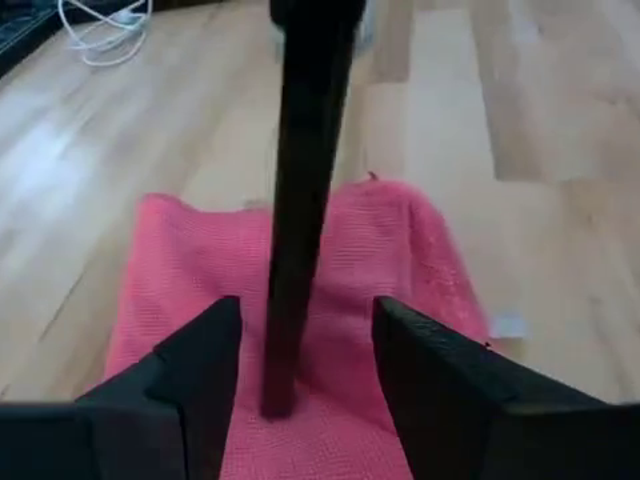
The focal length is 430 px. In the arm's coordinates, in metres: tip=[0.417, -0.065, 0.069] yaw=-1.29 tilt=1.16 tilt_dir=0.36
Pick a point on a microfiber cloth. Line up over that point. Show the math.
Microfiber cloth: at (422, 274)
Where the gripper would land: (333, 433)
Error right in the image ≈ 0.045 m
Error up in the image ≈ 0.060 m
Image right, in the arm's axes = (cos(yaw), sin(yaw)) = (cos(-1.29), sin(-1.29)) = (0.277, -0.961)
Image up, in the arm's axes = (-sin(yaw), cos(yaw)) = (0.961, 0.277)
Move = error right · image right + error up · image up = 0.045 · (0.277, -0.961) + 0.060 · (0.961, 0.277) = (0.070, -0.027) m
Target = tip + move = (0.417, -0.065) + (0.070, -0.027) = (0.487, -0.092) m
Length of the move = √(0.070² + (-0.027)²) = 0.075 m
Lined up before moving (within 0.02 m)? 0.075 ≥ 0.02, so no
